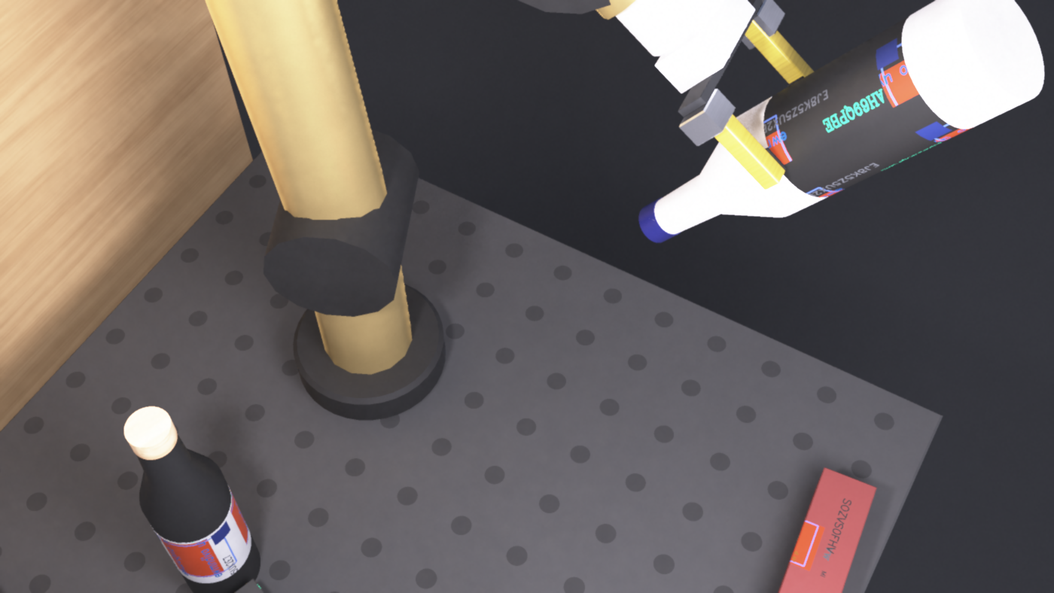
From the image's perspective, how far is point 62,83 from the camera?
1073mm

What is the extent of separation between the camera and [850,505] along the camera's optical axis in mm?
970

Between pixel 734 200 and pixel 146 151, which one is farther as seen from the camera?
pixel 146 151

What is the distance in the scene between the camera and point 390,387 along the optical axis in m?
1.04

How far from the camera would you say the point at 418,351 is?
1058 millimetres

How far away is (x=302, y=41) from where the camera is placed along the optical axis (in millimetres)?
742

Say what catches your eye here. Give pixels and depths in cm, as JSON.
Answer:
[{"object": "bottle", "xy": [869, 112], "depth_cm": 72.8}]

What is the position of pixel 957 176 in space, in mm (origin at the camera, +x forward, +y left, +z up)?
(2205, -772, 215)

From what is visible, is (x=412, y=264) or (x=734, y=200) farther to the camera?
(x=412, y=264)

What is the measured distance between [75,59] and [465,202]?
0.38 meters

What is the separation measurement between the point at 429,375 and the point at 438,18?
153.4 cm

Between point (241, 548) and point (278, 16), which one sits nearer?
point (278, 16)

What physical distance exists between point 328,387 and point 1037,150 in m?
1.66

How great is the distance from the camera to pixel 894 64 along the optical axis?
2.331ft

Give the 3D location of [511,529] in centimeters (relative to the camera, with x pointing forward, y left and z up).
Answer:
(100.1, 1.3, -19.0)

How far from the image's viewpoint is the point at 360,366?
103.6cm

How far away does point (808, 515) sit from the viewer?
38.02 inches

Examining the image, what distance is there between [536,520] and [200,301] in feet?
1.24
